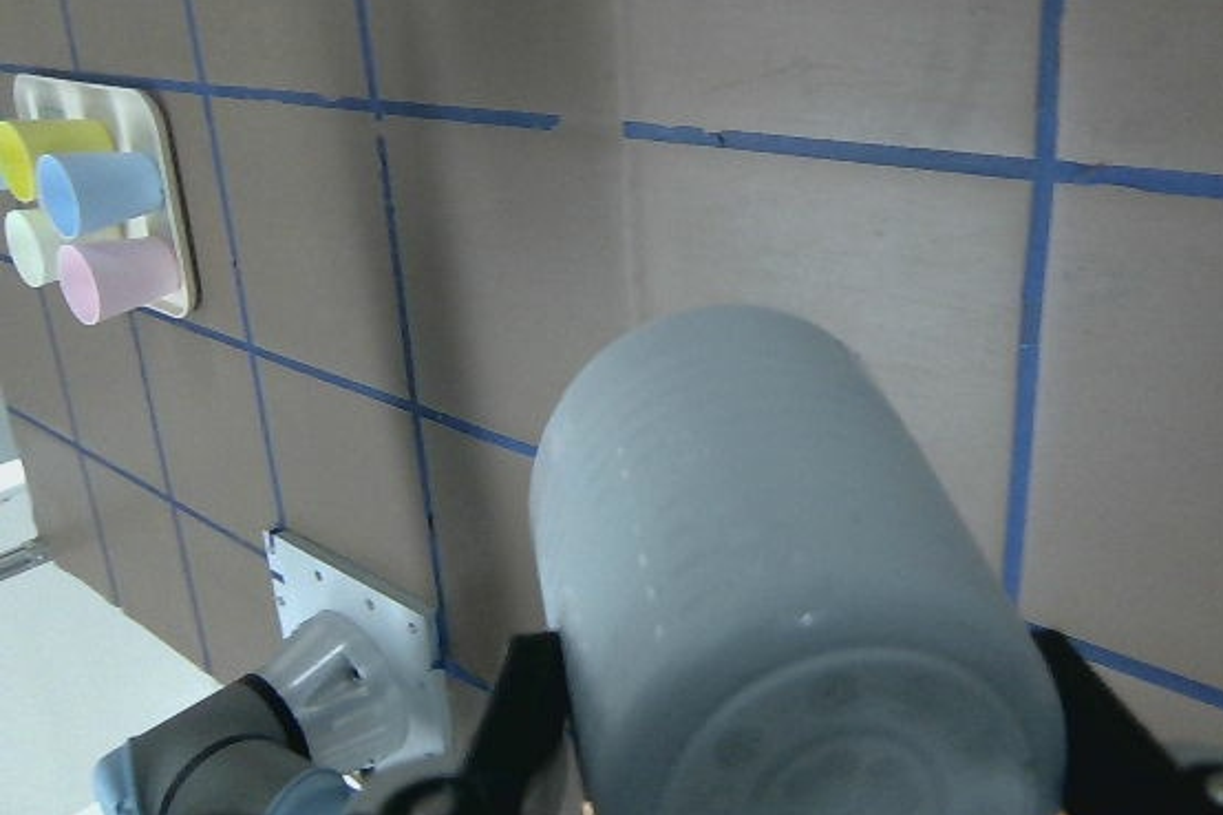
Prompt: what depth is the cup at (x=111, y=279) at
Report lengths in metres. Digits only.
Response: 0.938

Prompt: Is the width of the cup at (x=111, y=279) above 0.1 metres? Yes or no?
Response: No

